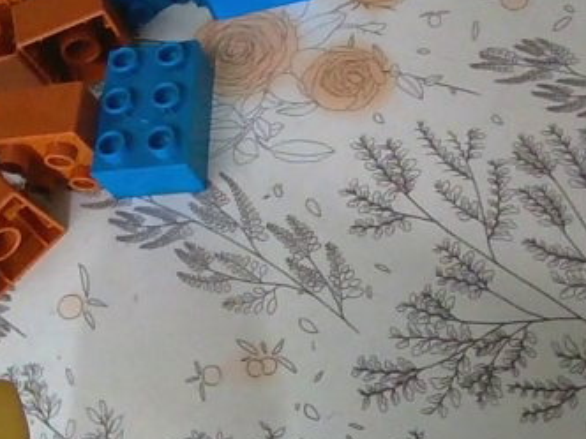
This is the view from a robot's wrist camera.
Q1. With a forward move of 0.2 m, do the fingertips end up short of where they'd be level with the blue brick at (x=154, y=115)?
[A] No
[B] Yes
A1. [A]

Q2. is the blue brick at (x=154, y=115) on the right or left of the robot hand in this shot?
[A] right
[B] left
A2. [B]

